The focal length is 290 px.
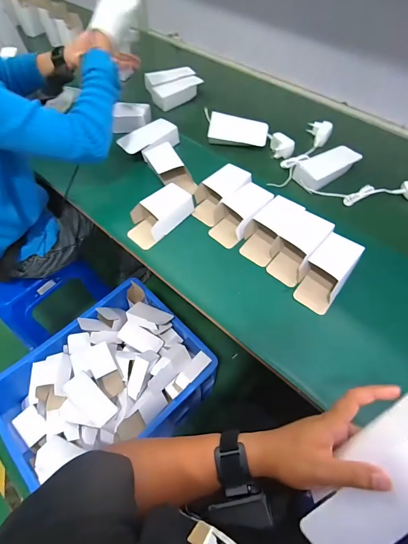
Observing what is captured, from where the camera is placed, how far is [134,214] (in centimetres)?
61.7

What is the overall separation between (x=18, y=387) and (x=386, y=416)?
97.1 centimetres

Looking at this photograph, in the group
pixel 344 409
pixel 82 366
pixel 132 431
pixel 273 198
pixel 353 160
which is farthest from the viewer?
pixel 82 366

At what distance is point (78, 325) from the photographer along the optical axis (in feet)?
2.945

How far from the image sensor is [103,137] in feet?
1.933

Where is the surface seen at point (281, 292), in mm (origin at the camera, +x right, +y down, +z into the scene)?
(145, 38, 548)

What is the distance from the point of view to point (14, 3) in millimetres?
1144

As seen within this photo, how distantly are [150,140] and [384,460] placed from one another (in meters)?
0.730

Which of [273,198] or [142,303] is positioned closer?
[273,198]

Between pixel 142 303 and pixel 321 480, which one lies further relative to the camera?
pixel 142 303

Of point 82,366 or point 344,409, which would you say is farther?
point 82,366

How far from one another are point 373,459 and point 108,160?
0.729 m

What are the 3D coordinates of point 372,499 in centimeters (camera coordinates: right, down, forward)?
(16.5, 22.3, 28.9)

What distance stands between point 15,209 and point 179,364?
58.0 cm

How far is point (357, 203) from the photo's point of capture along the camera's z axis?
66.6cm

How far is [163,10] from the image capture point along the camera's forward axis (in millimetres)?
1169

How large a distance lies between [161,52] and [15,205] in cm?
92.1

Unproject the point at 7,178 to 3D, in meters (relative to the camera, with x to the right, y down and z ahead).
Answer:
(-0.418, -0.199, 0.626)

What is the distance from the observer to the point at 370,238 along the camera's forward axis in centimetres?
70.0

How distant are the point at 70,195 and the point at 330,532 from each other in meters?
0.730

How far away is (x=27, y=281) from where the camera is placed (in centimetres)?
88.3

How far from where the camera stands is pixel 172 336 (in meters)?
0.947

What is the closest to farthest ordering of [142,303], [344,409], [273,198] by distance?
[344,409] → [273,198] → [142,303]
